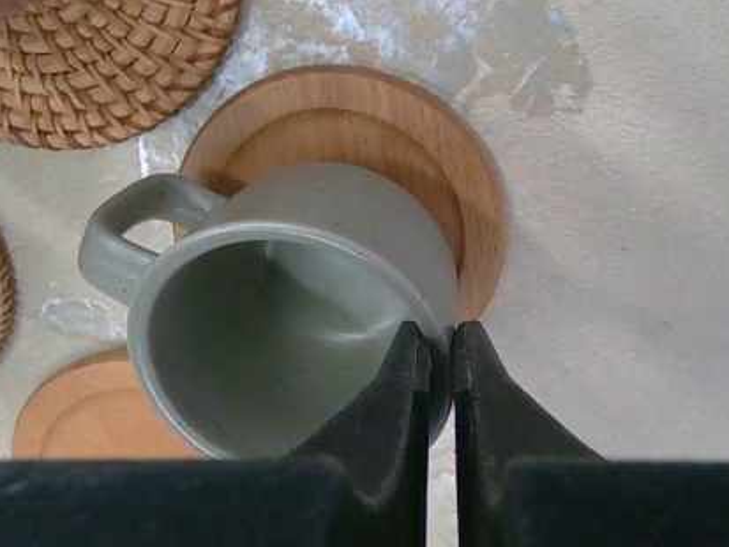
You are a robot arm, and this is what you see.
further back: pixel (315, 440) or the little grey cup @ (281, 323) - the little grey cup @ (281, 323)
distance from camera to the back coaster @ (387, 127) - 17.8 cm
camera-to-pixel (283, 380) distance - 17.5 cm
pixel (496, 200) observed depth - 18.1 cm
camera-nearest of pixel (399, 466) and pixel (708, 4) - pixel (399, 466)
